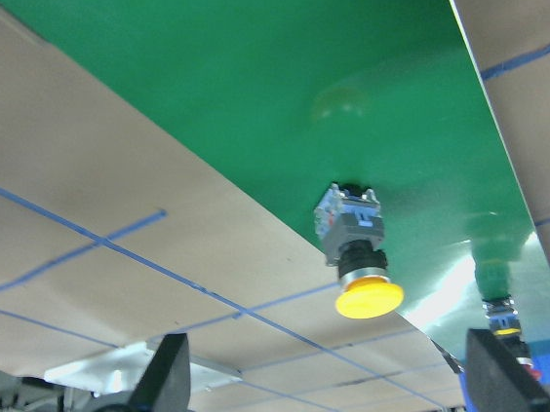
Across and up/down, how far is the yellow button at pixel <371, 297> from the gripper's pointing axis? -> 3.5 cm to the right, 2.2 cm down
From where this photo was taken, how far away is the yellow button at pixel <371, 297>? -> 26.2 cm
